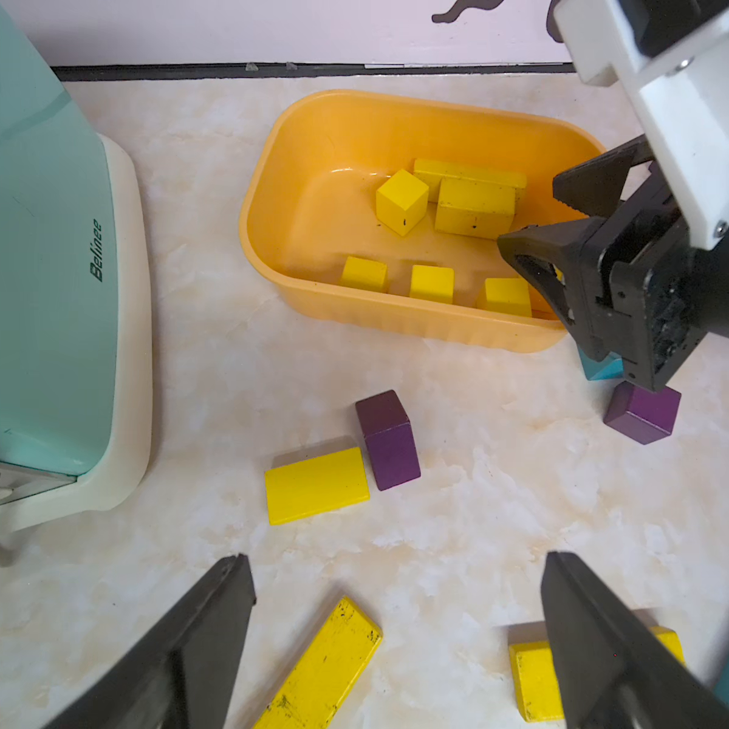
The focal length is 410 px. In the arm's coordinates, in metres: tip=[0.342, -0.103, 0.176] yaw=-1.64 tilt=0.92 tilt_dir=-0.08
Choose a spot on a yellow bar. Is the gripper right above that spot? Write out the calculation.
Yellow bar: at (318, 684)
Going straight down, the gripper lands at: (390, 566)
Offset right in the picture ~ -0.037 m
Offset up in the picture ~ -0.051 m
Picture right, in the arm's axes = (cos(yaw), sin(yaw)) = (cos(-1.64), sin(-1.64)) = (-0.069, -0.998)
Picture up, in the arm's axes = (-sin(yaw), cos(yaw)) = (0.998, -0.069)
Move = offset right * picture right + offset up * picture up = -0.037 * (-0.069, -0.998) + (-0.051) * (0.998, -0.069) = (-0.048, 0.040) m
Target = tip + move = (0.342, -0.103) + (-0.048, 0.040) = (0.294, -0.063) m
Length of the move = sqrt((-0.048)**2 + 0.040**2) = 0.062 m
Lined up (within 0.02 m)? 0.062 >= 0.02, so no
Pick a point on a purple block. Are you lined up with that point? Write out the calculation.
Purple block: at (387, 431)
Going straight down, the gripper lands at: (390, 566)
Offset right in the picture ~ -0.002 m
Offset up in the picture ~ 0.069 m
Picture right, in the arm's axes = (cos(yaw), sin(yaw)) = (cos(-1.64), sin(-1.64)) = (-0.069, -0.998)
Picture up, in the arm's axes = (-sin(yaw), cos(yaw)) = (0.998, -0.069)
Move = offset right * picture right + offset up * picture up = -0.002 * (-0.069, -0.998) + 0.069 * (0.998, -0.069) = (0.069, -0.003) m
Target = tip + move = (0.342, -0.103) + (0.069, -0.003) = (0.411, -0.106) m
Length of the move = sqrt(0.069**2 + (-0.003)**2) = 0.069 m
Lined up (within 0.02 m)? 0.069 >= 0.02, so no
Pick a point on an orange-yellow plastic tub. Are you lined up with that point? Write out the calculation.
Orange-yellow plastic tub: at (342, 138)
Going straight down, the gripper lands at: (390, 566)
Offset right in the picture ~ -0.039 m
Offset up in the picture ~ 0.291 m
Picture right, in the arm's axes = (cos(yaw), sin(yaw)) = (cos(-1.64), sin(-1.64)) = (-0.069, -0.998)
Picture up, in the arm's axes = (-sin(yaw), cos(yaw)) = (0.998, -0.069)
Move = offset right * picture right + offset up * picture up = -0.039 * (-0.069, -0.998) + 0.291 * (0.998, -0.069) = (0.293, 0.019) m
Target = tip + move = (0.342, -0.103) + (0.293, 0.019) = (0.635, -0.084) m
Length of the move = sqrt(0.293**2 + 0.019**2) = 0.294 m
Lined up (within 0.02 m)? 0.294 >= 0.02, so no
